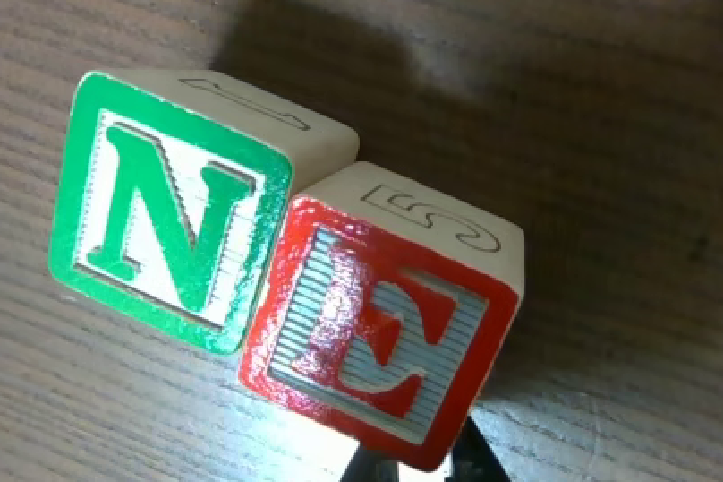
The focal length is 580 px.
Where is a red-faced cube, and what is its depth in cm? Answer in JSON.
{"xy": [396, 282], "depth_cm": 7.0}
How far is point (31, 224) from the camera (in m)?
0.114
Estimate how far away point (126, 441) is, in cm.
12.4
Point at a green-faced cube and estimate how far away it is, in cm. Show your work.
Position in the image: (192, 149)
Endpoints: (67, 148), (274, 237)
Span in the image = sqrt((274 - 67)^2 + (237 - 148)^2) = 225 px
True span: about 2.9 cm
Distance from the camera = focal length * true span / span in the image = 580 * 2.9 / 225 = 7.5 cm
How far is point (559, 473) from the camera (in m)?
0.107
